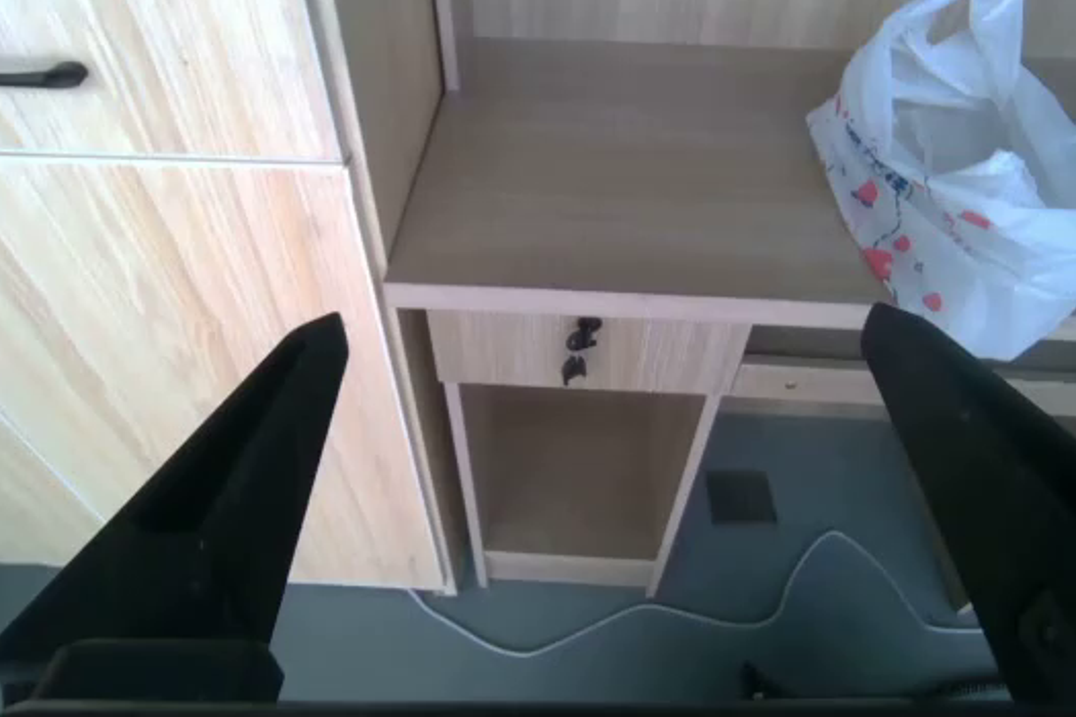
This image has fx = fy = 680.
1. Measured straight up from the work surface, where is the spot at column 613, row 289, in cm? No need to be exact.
0
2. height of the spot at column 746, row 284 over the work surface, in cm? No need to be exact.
0
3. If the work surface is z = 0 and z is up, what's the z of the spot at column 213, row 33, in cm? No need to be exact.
20
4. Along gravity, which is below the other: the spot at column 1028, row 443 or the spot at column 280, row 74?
spot at column 280, row 74
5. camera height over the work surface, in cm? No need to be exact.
40
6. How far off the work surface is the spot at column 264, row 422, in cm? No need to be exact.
31
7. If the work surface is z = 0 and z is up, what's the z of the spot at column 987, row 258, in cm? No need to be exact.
7
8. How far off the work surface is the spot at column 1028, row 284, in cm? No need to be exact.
6
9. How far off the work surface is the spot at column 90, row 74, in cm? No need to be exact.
17
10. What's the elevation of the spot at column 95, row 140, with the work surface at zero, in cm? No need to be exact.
12
